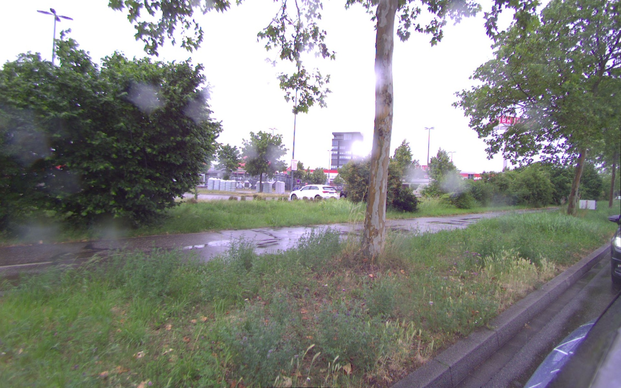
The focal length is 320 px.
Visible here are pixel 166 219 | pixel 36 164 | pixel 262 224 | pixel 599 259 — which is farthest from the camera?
pixel 262 224

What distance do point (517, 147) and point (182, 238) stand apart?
52.4ft

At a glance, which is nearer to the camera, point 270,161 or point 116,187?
point 116,187

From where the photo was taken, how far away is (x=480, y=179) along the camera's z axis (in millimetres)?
26351

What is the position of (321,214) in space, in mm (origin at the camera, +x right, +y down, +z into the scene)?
(686, 1064, 14467)

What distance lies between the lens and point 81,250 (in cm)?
653

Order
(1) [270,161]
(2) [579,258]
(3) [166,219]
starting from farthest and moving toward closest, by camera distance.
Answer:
(1) [270,161], (3) [166,219], (2) [579,258]

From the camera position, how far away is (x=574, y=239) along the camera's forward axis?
8670 millimetres

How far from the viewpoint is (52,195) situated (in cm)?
772

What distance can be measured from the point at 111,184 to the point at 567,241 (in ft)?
36.1

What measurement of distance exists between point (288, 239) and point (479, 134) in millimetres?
13456

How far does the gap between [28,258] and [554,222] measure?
44.9ft

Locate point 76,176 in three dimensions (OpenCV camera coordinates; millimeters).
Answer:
(-5921, -352, 8279)

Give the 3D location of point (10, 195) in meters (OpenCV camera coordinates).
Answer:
(-6.74, 0.11, 7.31)

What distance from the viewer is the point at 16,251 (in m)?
6.11

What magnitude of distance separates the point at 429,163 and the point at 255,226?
3230cm

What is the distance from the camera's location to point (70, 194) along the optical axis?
7.60 m

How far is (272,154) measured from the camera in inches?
1436

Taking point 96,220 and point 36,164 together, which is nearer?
point 36,164

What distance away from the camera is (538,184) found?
3058cm

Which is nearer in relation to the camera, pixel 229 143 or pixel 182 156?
pixel 182 156

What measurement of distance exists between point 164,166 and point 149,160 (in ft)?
1.35

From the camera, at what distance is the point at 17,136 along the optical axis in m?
7.44
